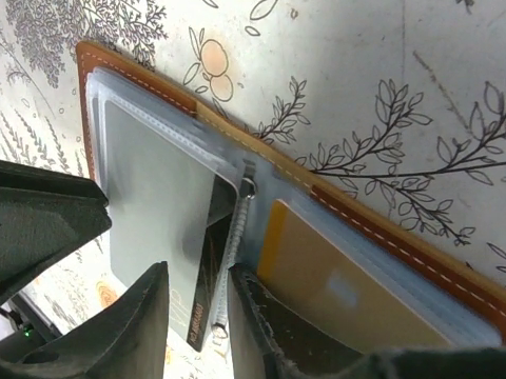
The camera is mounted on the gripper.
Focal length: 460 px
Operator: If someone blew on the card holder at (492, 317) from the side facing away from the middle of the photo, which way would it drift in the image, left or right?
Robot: Left.
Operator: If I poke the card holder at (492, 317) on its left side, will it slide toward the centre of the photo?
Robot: No.
